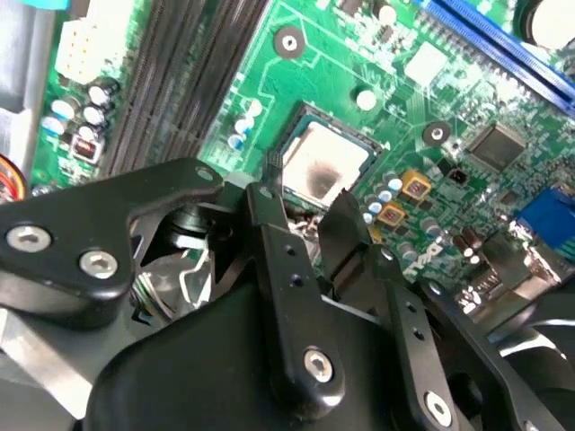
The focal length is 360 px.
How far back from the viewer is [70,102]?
0.143 metres

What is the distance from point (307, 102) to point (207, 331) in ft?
0.359

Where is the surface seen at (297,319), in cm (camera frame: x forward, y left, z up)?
(7.1, -0.2, -2.1)

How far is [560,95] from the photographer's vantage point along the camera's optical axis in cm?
13.8

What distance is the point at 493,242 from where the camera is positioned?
185mm

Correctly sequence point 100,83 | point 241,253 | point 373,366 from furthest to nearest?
point 100,83, point 241,253, point 373,366

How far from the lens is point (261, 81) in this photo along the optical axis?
144 millimetres

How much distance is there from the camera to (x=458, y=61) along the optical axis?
0.139m

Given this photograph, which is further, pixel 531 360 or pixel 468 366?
pixel 531 360

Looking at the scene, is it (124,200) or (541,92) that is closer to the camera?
(124,200)

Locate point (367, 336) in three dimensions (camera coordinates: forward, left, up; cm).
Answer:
(8.6, -2.0, -3.0)

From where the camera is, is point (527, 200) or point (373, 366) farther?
point (527, 200)

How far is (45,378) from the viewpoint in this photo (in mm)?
61

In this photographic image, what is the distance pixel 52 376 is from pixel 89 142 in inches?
4.64

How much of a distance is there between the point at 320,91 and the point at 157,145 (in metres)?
0.074

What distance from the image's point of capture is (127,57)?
0.138 m

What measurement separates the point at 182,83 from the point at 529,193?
17.0cm

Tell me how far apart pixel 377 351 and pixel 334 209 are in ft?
0.255

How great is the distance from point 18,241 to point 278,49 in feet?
0.364

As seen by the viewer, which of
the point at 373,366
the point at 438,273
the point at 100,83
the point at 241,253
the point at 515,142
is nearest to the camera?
the point at 373,366

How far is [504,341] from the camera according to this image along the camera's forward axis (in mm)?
157

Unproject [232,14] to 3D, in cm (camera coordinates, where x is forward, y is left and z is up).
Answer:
(12.6, 1.9, 7.1)

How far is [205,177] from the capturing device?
0.357 feet
